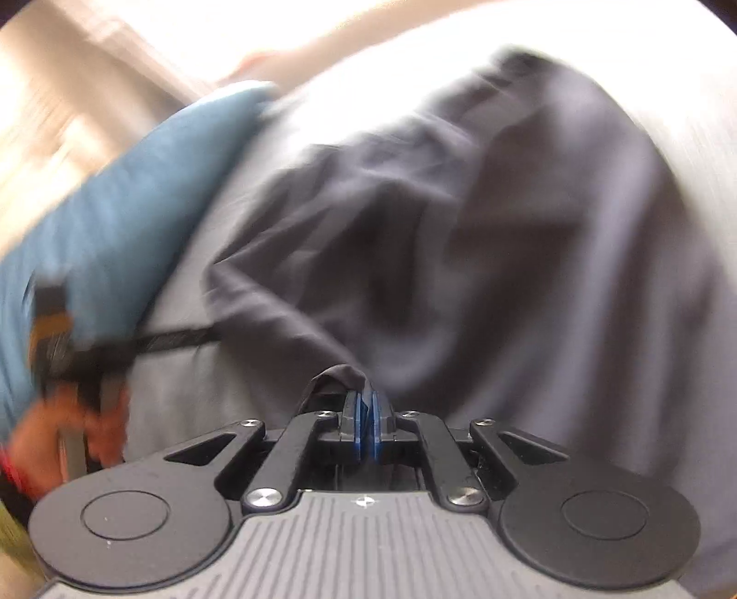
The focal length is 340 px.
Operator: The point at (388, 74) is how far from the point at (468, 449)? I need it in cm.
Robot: 52.1 centimeters
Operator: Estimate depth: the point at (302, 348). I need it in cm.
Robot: 16.1 centimeters
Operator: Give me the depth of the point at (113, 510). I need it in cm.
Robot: 4.2 centimeters
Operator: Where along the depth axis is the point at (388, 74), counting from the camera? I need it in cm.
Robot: 42.2 centimeters
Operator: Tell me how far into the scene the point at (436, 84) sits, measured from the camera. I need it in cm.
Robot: 32.9 centimeters
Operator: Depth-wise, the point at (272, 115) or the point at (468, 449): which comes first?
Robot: the point at (468, 449)
